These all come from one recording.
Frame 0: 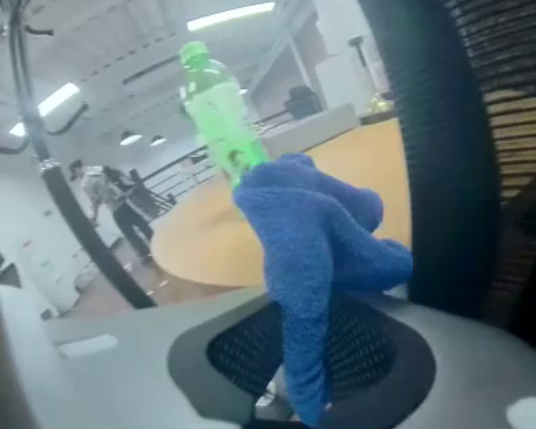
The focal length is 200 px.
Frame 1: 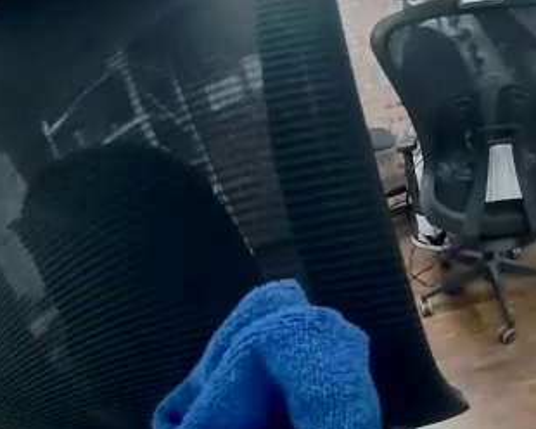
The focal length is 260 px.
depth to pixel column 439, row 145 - 67.0 cm
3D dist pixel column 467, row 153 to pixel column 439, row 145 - 8.3 cm
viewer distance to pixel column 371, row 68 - 189.0 cm
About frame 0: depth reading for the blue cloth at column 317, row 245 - 8.6 cm
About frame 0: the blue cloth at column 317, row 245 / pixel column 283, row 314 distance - 3.6 cm
